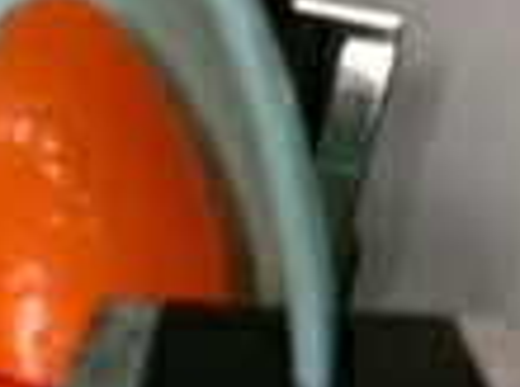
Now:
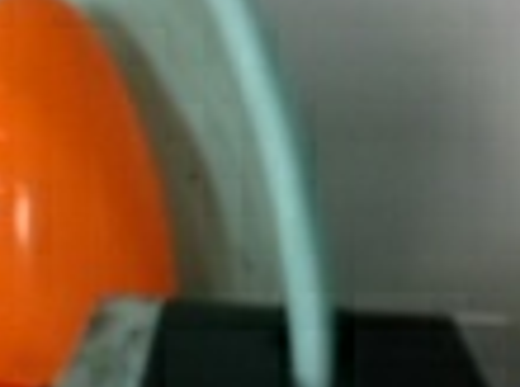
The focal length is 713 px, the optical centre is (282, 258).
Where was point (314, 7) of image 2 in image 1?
out of view
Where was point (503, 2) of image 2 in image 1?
out of view
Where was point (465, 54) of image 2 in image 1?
out of view
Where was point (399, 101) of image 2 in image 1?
out of view
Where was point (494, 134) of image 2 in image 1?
out of view
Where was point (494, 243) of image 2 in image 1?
out of view
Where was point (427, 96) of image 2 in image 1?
out of view
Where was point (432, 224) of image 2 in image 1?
out of view
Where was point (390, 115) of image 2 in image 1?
out of view
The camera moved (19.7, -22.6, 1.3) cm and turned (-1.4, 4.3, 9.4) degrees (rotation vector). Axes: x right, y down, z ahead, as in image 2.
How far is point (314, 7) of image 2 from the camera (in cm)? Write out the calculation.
Same point in image 1: out of view, so can't triangulate
Depth ≈ 15.6 cm
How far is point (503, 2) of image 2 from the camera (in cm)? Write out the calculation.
Same point in image 1: out of view, so can't triangulate
Depth ≈ 15.5 cm
